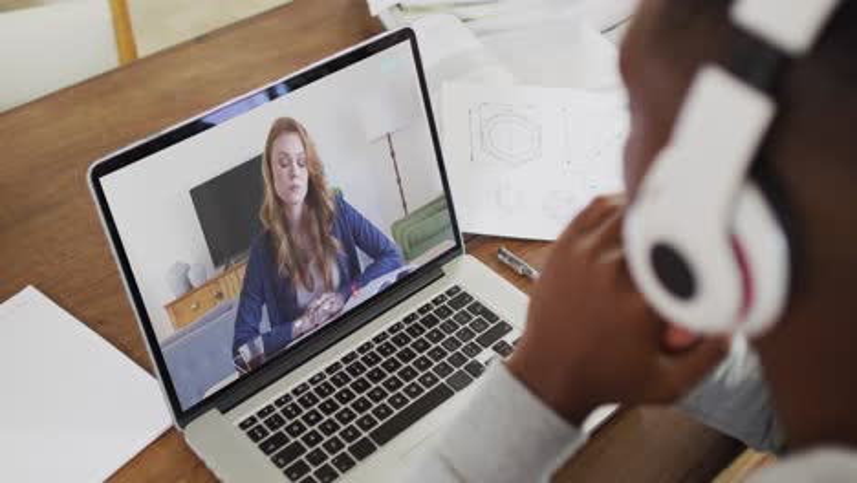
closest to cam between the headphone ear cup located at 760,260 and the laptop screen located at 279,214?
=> The headphone ear cup is nearer the lens.
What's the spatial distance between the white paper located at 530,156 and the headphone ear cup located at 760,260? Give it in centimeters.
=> Approximately 65.2 centimeters.
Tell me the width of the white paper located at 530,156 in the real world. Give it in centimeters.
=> Around 17.0 centimeters, I'd say.
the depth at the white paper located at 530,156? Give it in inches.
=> It's 58.4 inches away.
